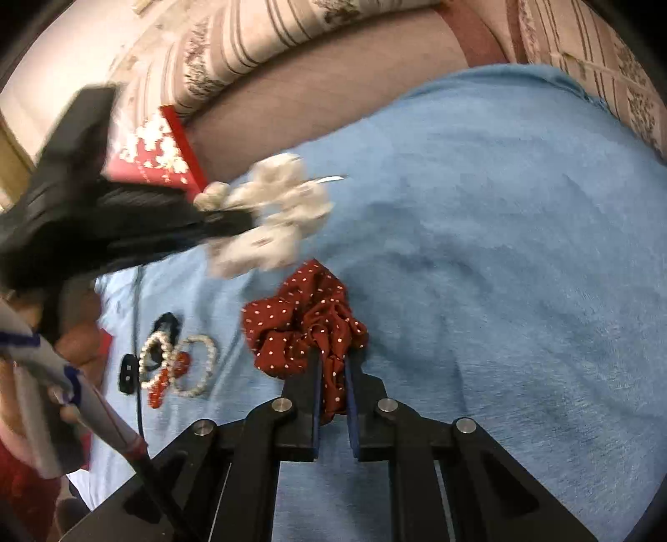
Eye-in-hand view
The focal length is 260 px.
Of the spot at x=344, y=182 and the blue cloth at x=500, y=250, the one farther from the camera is the spot at x=344, y=182.
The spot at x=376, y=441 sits 2.6 inches from the camera.
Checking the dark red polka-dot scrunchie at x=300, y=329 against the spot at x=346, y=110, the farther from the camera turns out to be the spot at x=346, y=110.
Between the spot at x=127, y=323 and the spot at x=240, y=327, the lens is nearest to the spot at x=240, y=327.
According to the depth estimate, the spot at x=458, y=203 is 6.2 inches from the camera.
